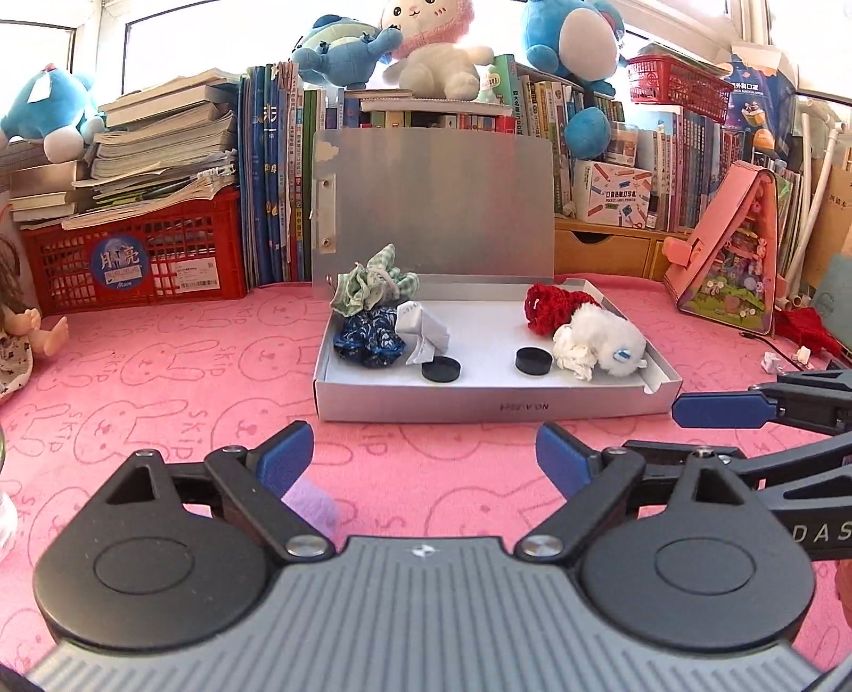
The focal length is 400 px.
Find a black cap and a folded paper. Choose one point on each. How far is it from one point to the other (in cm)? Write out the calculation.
Black cap: pixel (441, 368), depth ≈ 32.9 cm
Folded paper: pixel (423, 333), depth ≈ 33.6 cm
Offset across the image ≈ 3.3 cm
Depth offset = 33.6 - 32.9 = 0.7 cm
Distance = sqrt(offset across the image^2 + depth offset^2) = sqrt(3.3^2 + 0.7^2) = 3.4 cm
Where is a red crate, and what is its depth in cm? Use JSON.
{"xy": [132, 255], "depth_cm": 41.1}
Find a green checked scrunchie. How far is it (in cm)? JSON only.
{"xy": [372, 279], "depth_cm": 34.3}
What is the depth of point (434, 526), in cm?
20.3
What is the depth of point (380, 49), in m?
0.42
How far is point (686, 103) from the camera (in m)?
0.49
